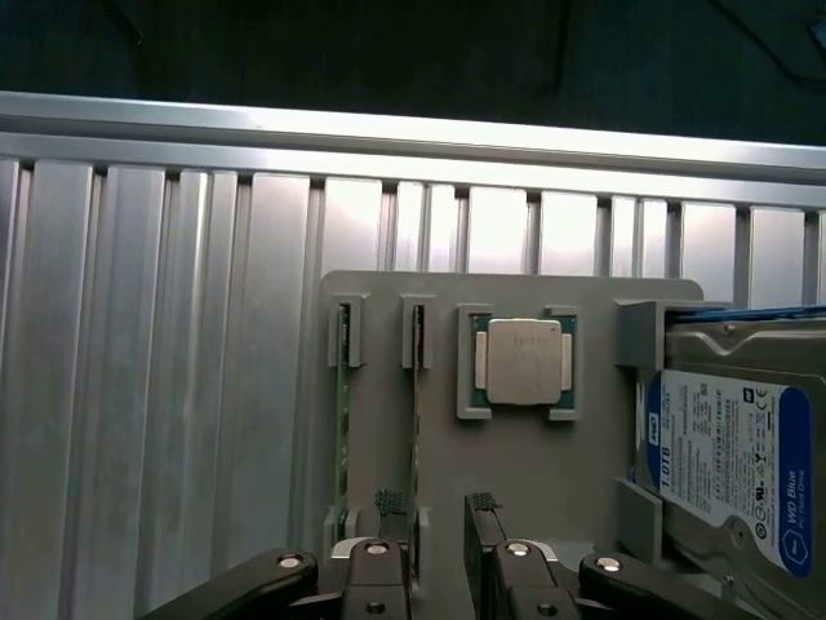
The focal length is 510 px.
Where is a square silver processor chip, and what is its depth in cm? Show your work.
Location: (523, 345)
Edges: (522, 405), (525, 319)
Apparent size = sqrt((525 - 522)^2 + (405 - 319)^2) = 86 px
True size ≈ 4.3 cm
Depth = focal length * true size / apparent size = 510 * 4.3 / 86 = 25.5 cm
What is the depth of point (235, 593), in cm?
8.8
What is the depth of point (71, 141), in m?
0.276
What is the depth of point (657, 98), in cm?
117.1
